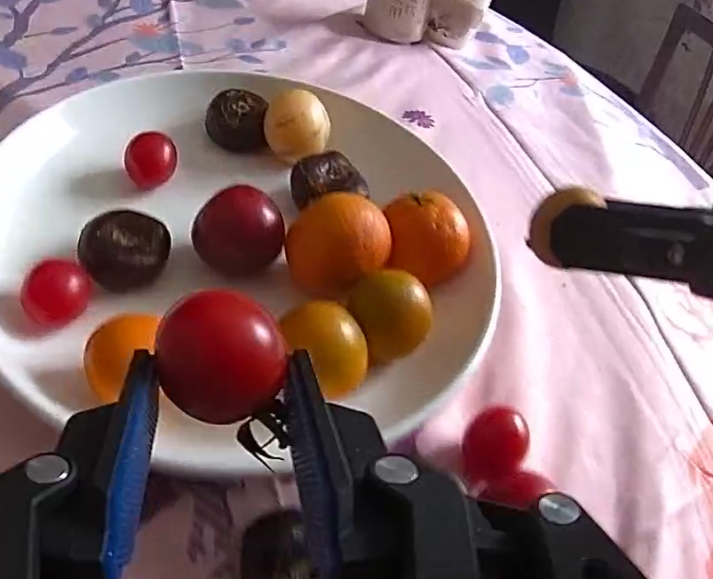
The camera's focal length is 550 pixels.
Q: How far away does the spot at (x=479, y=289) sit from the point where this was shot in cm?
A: 24.9
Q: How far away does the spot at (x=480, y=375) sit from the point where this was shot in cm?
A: 25.6
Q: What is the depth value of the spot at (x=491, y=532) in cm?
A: 8.0
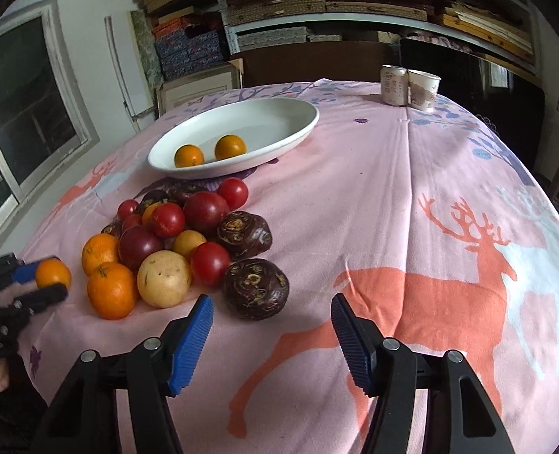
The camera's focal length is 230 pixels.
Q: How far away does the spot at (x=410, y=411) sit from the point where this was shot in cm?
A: 4.0
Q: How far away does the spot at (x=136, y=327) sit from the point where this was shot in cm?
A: 13.5
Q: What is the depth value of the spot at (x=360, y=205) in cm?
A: 19.9
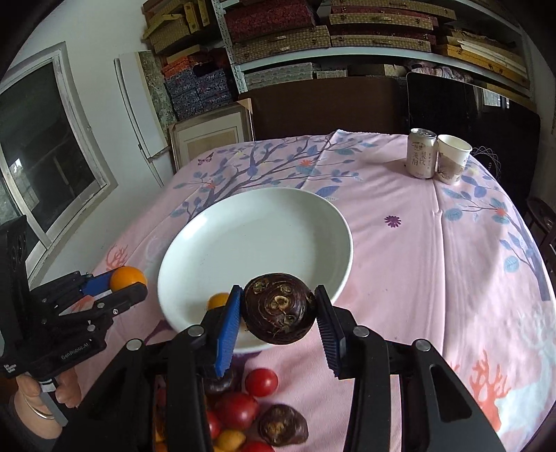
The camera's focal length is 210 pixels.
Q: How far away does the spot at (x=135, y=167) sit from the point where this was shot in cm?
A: 112.8
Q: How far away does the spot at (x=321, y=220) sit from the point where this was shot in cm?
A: 28.4
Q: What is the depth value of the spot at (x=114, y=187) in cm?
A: 102.3
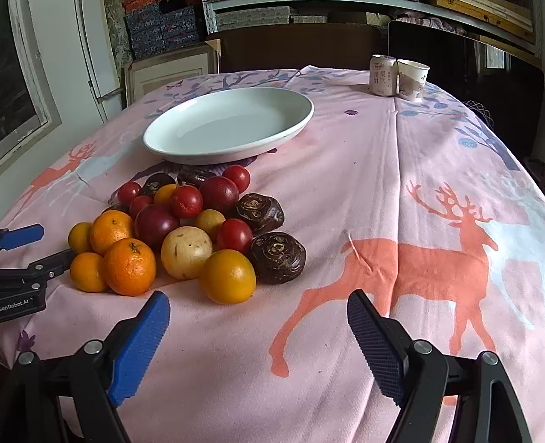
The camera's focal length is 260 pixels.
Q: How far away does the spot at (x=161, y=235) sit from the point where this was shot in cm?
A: 20.1
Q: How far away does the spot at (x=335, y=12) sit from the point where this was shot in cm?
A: 105.4
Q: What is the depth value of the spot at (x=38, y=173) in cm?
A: 90.4
